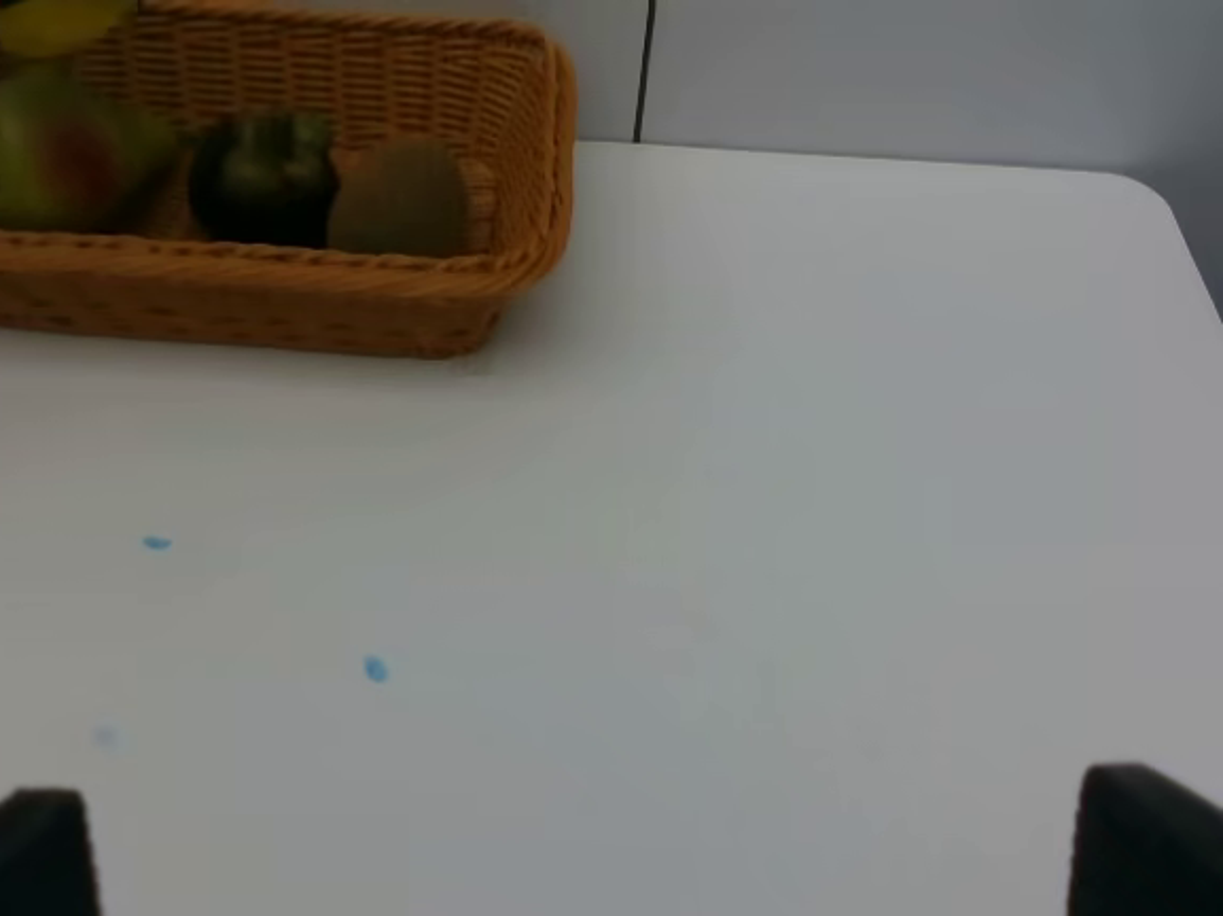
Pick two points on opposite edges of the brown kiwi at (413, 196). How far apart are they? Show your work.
True size ≈ 5.7 cm
Opposite edges: (337, 192), (466, 200)
Size in the image = sqrt((466 - 337)^2 + (200 - 192)^2) = 129 px
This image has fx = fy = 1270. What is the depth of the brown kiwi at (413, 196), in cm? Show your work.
Distance = focal length * true size / size in the image = 1270 * 5.7 / 129 = 56.1 cm
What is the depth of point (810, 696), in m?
0.472
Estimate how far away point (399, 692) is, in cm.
46.5
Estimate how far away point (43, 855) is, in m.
0.107
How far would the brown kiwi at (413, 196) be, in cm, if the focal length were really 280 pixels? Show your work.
Distance = focal length * true size / size in the image = 280 * 5.7 / 129 = 12.4 cm
